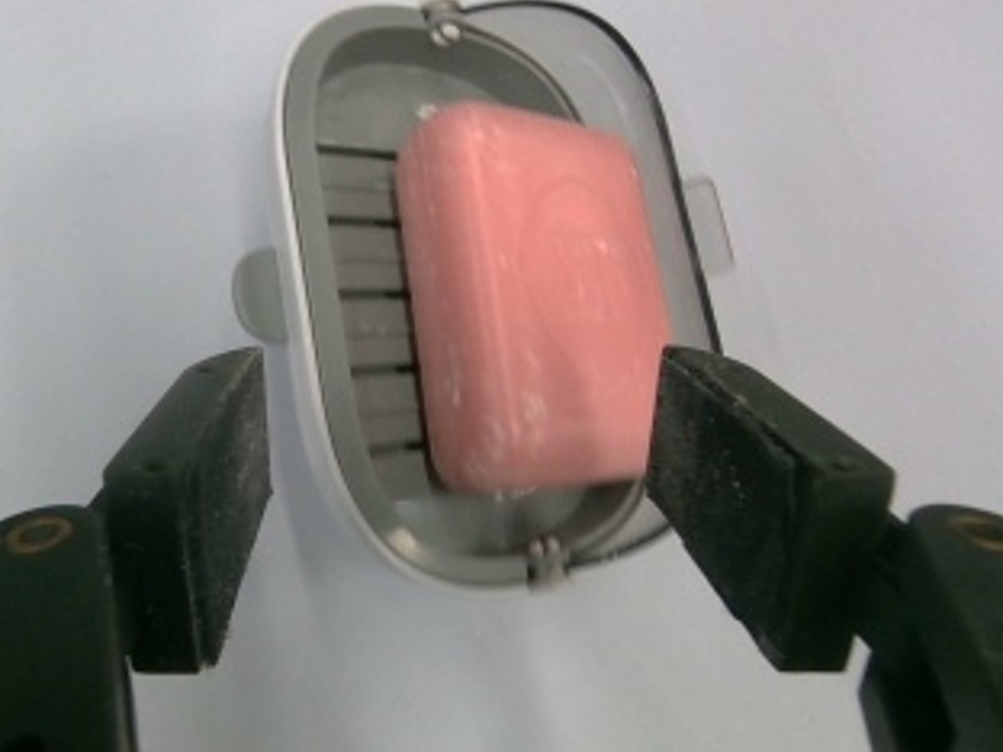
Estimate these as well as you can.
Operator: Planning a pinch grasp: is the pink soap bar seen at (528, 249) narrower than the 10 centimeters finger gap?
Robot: Yes
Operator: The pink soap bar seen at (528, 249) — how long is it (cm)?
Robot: Measured along its longest side, the pink soap bar seen at (528, 249) is about 7.4 centimeters.
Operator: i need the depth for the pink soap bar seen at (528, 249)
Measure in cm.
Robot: Seen from the camera, the pink soap bar seen at (528, 249) lies at a depth of 13.4 centimeters.
